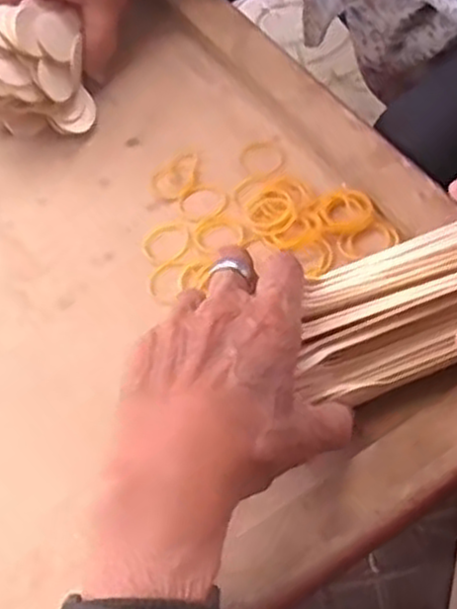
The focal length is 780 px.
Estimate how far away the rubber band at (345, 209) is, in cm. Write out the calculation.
Edges: (317, 207), (373, 207)
Physical size: about 3.3 cm
Size in the image = 373 - 317 = 56 px
Distance from the camera = focal length * physical size / size in the image = 780 * 3.3 / 56 = 46.0 cm
